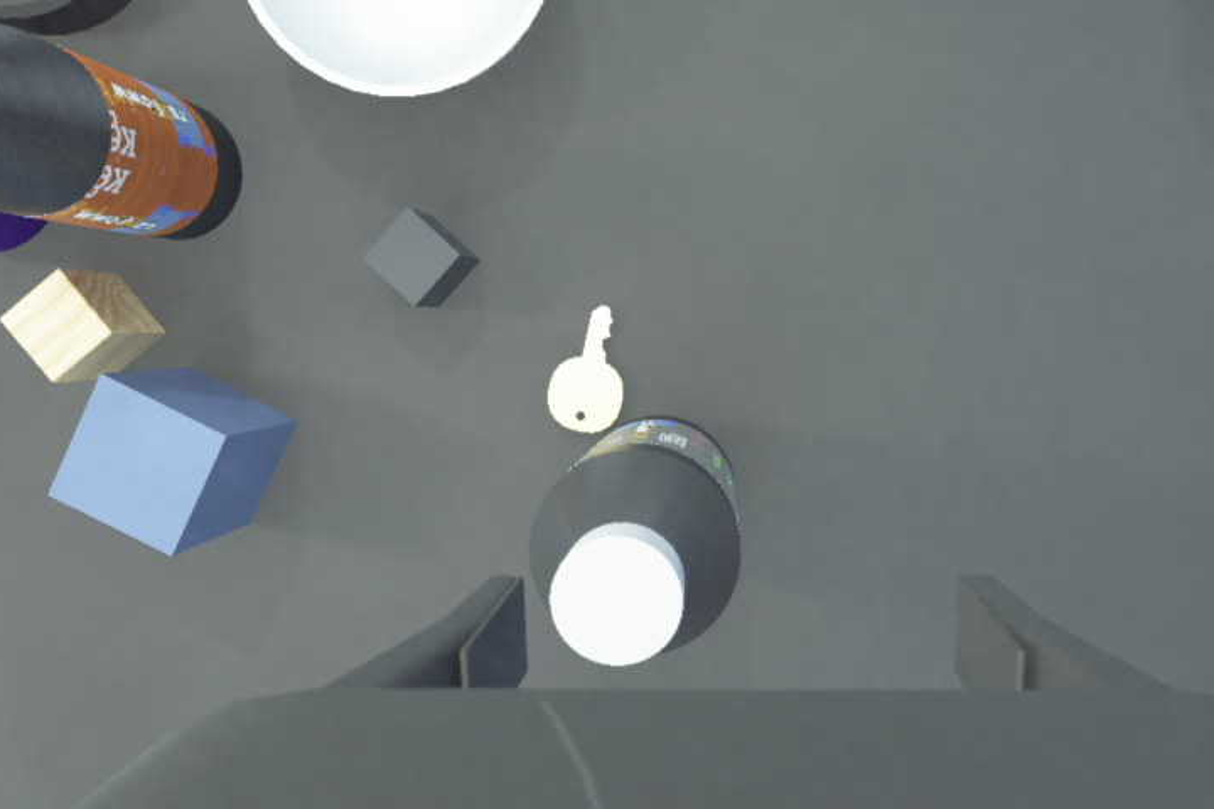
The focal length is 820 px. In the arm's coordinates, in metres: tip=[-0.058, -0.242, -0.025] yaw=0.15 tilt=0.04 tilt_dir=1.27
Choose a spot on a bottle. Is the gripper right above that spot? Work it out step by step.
Bottle: pixel (639, 541)
Spot straight below the gripper: (733, 530)
Offset right in the picture ~ -0.021 m
Offset up in the picture ~ 0.007 m
Picture right, in the arm's axes = (cos(yaw), sin(yaw)) = (cos(0.15), sin(0.15)) = (0.989, 0.149)
Picture up, in the arm's axes = (-sin(yaw), cos(yaw)) = (-0.149, 0.989)
Move = offset right * picture right + offset up * picture up = -0.021 * (0.989, 0.149) + 0.007 * (-0.149, 0.989) = (-0.022, 0.004) m
Goal = tip + move = (-0.058, -0.242) + (-0.022, 0.004) = (-0.080, -0.238) m
Length of the move = sqrt((-0.022)**2 + 0.004**2) = 0.022 m
Lined up (within 0.02 m)? 0.022 >= 0.02, so no
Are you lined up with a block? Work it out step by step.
Block: pixel (81, 324)
Spot straight below the gripper: (733, 530)
Offset right in the picture ~ -0.222 m
Offset up in the picture ~ 0.061 m
Picture right, in the arm's axes = (cos(yaw), sin(yaw)) = (cos(0.15), sin(0.15)) = (0.989, 0.149)
Picture up, in the arm's axes = (-sin(yaw), cos(yaw)) = (-0.149, 0.989)
Move = offset right * picture right + offset up * picture up = -0.222 * (0.989, 0.149) + 0.061 * (-0.149, 0.989) = (-0.229, 0.027) m
Goal = tip + move = (-0.058, -0.242) + (-0.229, 0.027) = (-0.287, -0.215) m
Length of the move = sqrt((-0.229)**2 + 0.027**2) = 0.231 m
Lined up (within 0.02 m)? 0.231 >= 0.02, so no
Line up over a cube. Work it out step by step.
Cube: pixel (420, 258)
Spot straight below the gripper: (733, 530)
Offset right in the picture ~ -0.105 m
Offset up in the picture ~ 0.081 m
Picture right, in the arm's axes = (cos(yaw), sin(yaw)) = (cos(0.15), sin(0.15)) = (0.989, 0.149)
Picture up, in the arm's axes = (-sin(yaw), cos(yaw)) = (-0.149, 0.989)
Move = offset right * picture right + offset up * picture up = -0.105 * (0.989, 0.149) + 0.081 * (-0.149, 0.989) = (-0.116, 0.064) m
Goal = tip + move = (-0.058, -0.242) + (-0.116, 0.064) = (-0.174, -0.178) m
Length of the move = sqrt((-0.116)**2 + 0.064**2) = 0.132 m
Lined up before moving (within 0.02 m)? 0.132 >= 0.02, so no
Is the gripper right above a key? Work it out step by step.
Key: pixel (587, 383)
Spot straight below the gripper: (733, 530)
Offset right in the picture ~ -0.052 m
Offset up in the picture ~ 0.035 m
Picture right, in the arm's axes = (cos(yaw), sin(yaw)) = (cos(0.15), sin(0.15)) = (0.989, 0.149)
Picture up, in the arm's axes = (-sin(yaw), cos(yaw)) = (-0.149, 0.989)
Move = offset right * picture right + offset up * picture up = -0.052 * (0.989, 0.149) + 0.035 * (-0.149, 0.989) = (-0.057, 0.027) m
Goal = tip + move = (-0.058, -0.242) + (-0.057, 0.027) = (-0.115, -0.215) m
Length of the move = sqrt((-0.057)**2 + 0.027**2) = 0.063 m
Lined up (within 0.02 m)? 0.063 >= 0.02, so no
